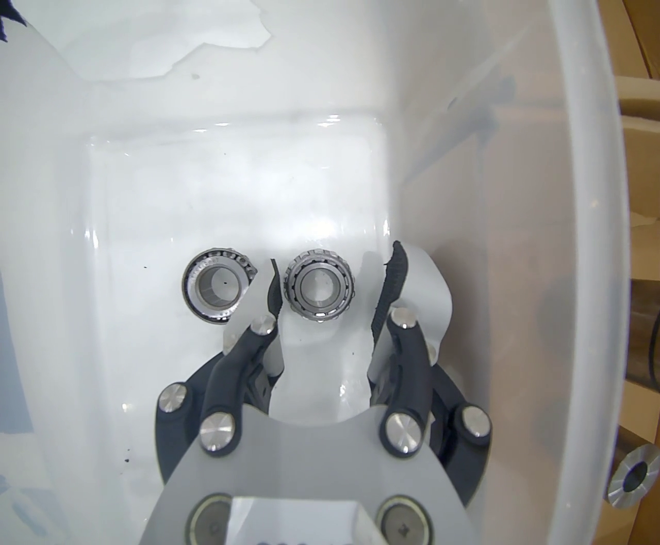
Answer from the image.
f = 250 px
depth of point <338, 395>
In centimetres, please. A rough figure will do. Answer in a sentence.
Point <338, 395> lies at roughly 14 centimetres from the camera.
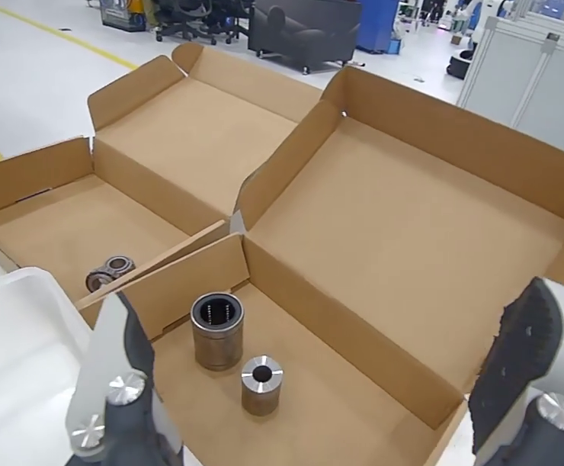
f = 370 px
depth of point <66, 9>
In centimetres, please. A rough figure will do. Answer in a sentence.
Point <66, 9> lies at roughly 416 centimetres from the camera.
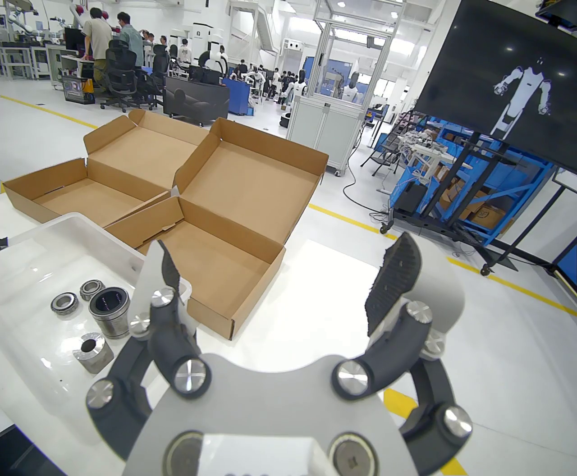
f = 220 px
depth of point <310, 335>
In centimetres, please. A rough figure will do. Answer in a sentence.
Point <310, 335> lies at roughly 39 centimetres from the camera.
